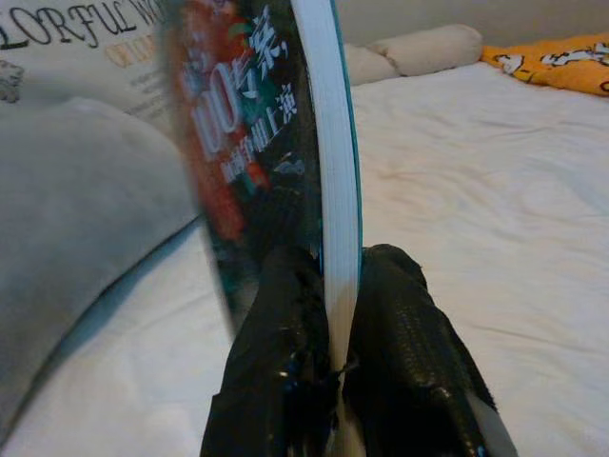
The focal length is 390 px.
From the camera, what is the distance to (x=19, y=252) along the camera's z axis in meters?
0.322

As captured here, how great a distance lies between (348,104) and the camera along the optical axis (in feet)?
0.241

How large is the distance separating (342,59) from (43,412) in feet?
1.249

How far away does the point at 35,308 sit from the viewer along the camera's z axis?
326mm

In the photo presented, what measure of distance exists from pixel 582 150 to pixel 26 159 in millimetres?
701

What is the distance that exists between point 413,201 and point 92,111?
420 millimetres

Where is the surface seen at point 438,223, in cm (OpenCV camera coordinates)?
(15.9, -0.3, 46.5)

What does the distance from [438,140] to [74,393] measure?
0.632m

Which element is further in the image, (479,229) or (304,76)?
(479,229)

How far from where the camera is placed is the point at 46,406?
324 millimetres

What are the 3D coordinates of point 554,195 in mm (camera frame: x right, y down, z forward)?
(307, -38, 476)

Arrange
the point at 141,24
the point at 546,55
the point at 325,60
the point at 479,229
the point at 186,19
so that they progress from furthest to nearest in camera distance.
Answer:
the point at 546,55, the point at 141,24, the point at 479,229, the point at 186,19, the point at 325,60

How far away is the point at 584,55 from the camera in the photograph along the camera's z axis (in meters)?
0.920

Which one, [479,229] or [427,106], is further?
[427,106]

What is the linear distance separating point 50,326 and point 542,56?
1158 mm

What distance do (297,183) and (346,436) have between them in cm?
5.6

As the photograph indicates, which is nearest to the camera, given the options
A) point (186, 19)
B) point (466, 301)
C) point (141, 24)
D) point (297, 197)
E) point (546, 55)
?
point (297, 197)

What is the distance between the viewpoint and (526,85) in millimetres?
870

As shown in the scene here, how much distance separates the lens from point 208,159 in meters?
0.153

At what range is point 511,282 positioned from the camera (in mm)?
365

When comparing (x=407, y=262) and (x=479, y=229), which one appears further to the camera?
(x=479, y=229)

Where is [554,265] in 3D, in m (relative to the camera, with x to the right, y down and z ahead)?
(0.242, 0.038, 0.376)

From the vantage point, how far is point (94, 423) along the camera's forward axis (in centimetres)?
30.6
